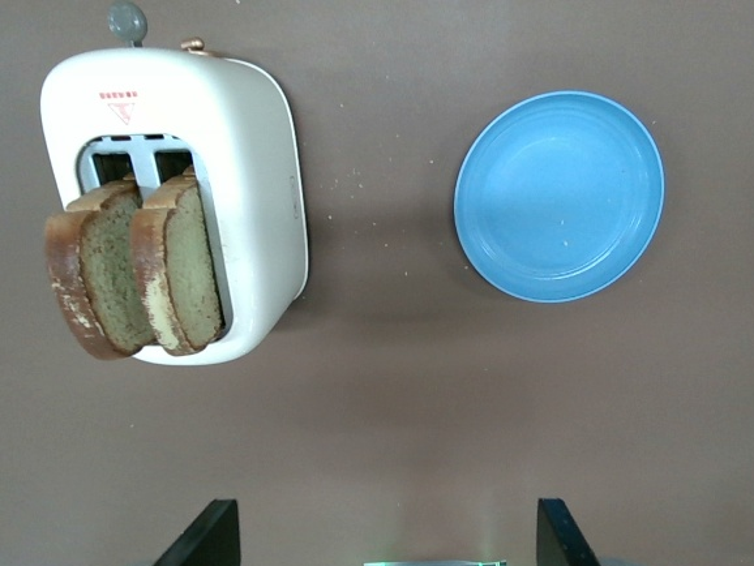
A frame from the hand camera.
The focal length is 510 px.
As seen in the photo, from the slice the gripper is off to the right.
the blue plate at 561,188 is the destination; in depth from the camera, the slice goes farther
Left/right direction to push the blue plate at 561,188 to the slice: left.
